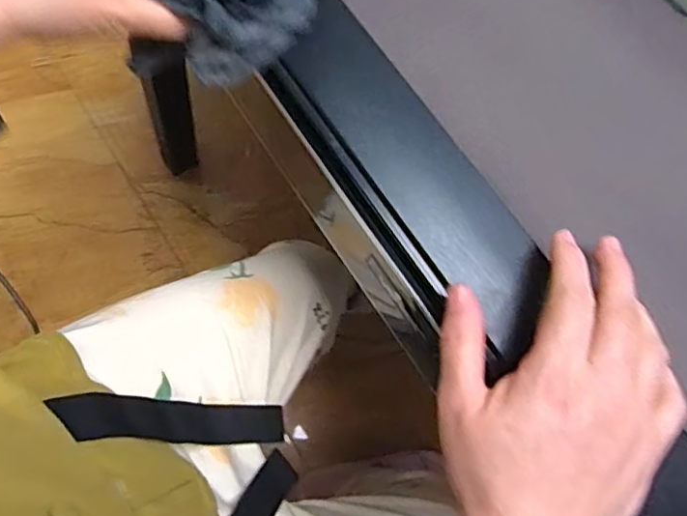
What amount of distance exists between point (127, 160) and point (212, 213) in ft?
0.643

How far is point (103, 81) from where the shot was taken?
1.134 metres

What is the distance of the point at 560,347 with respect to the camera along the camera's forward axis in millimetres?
282

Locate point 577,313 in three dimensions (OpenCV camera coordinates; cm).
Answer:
(10.7, 2.5, 28.8)

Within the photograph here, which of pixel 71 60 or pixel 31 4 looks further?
pixel 71 60

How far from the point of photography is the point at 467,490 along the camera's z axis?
0.914ft

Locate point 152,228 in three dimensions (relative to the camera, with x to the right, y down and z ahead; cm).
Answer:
(-36.6, -5.6, 106.4)

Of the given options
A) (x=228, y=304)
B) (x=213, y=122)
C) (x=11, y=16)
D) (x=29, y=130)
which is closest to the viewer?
(x=11, y=16)

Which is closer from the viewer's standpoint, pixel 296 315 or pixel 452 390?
pixel 452 390

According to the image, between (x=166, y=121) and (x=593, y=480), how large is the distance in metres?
0.982

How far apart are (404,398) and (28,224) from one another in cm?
76.2

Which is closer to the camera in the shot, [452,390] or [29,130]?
[452,390]

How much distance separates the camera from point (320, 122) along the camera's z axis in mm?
348

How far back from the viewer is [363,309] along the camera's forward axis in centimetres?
109.2

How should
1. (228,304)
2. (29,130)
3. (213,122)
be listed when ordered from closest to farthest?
1. (228,304)
2. (29,130)
3. (213,122)

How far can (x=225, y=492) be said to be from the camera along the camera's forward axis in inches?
18.17

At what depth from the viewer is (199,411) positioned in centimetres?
45.7

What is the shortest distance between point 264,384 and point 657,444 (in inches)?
12.56

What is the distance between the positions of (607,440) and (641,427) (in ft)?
0.067

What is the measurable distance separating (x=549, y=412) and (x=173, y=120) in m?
0.962

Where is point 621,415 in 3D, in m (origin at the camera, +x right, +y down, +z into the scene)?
(0.121, 0.068, 0.280)

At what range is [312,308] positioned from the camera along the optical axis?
57.6cm

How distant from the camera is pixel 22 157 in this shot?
3.418 ft
